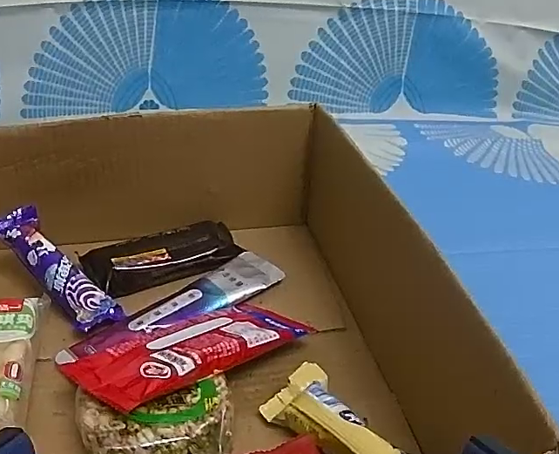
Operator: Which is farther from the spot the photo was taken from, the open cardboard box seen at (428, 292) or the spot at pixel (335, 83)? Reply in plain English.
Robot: Of the open cardboard box seen at (428, 292) and the spot at pixel (335, 83), the one sitting further away is the spot at pixel (335, 83).
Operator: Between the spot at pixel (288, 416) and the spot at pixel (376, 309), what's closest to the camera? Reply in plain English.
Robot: Between the spot at pixel (288, 416) and the spot at pixel (376, 309), the one closer to the camera is the spot at pixel (288, 416).
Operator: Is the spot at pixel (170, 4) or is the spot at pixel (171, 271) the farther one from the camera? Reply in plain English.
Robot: Comparing the spot at pixel (171, 271) and the spot at pixel (170, 4), the more distant object is the spot at pixel (170, 4).
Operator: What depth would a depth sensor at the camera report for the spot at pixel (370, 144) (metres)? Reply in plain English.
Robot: The distance from the camera to the spot at pixel (370, 144) is 0.716 meters.
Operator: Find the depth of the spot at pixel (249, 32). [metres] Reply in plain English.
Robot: The estimated depth of the spot at pixel (249, 32) from the camera is 0.712 meters.
